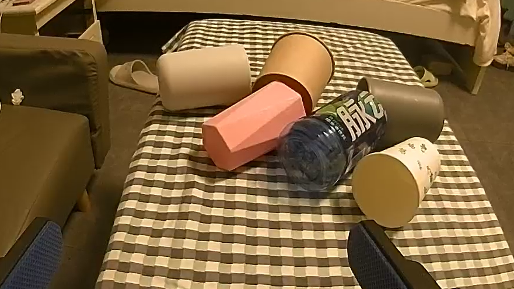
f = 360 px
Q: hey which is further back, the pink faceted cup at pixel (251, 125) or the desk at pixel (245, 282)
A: pink faceted cup
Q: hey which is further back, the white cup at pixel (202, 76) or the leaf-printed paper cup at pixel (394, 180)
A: white cup
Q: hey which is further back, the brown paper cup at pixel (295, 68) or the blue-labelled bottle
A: brown paper cup
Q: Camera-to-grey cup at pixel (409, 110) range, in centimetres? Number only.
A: 34.6
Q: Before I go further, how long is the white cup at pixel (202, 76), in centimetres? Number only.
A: 10.5
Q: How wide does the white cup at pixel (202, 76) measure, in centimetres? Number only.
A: 7.1
